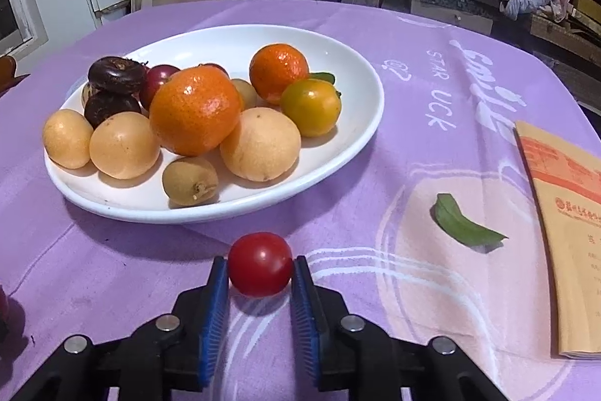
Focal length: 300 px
> If a crop box centered on the small red cherry tomato at (260, 263) were slid until it was centered on the green leaf, would it slide left or right?
Right
> To get the green leaf out of the picture by the longest sideways route, do I slide it left or right?
Left
